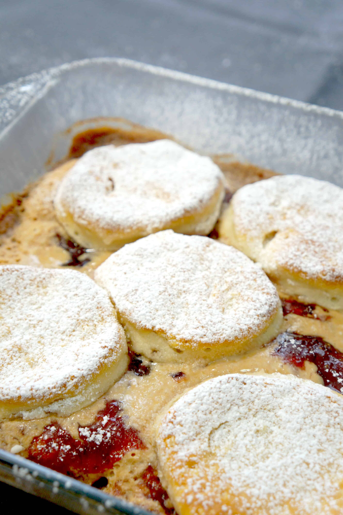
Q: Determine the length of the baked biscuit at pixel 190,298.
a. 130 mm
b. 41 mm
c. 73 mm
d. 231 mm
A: c
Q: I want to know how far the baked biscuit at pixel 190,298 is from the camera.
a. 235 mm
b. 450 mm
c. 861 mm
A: a
